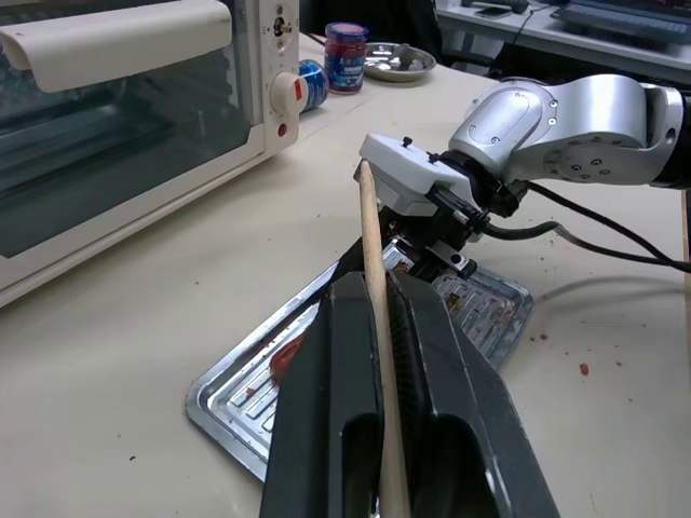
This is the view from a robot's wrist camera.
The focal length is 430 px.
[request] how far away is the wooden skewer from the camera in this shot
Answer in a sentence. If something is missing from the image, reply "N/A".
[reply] Relative to the camera, the wooden skewer sits at a depth of 3.8 inches.
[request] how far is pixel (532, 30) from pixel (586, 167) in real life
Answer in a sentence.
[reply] The segment joining pixel (586, 167) and pixel (532, 30) has a length of 45.7 inches.
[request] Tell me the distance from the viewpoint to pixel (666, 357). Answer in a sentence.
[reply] The distance between the lens and pixel (666, 357) is 11.0 inches.
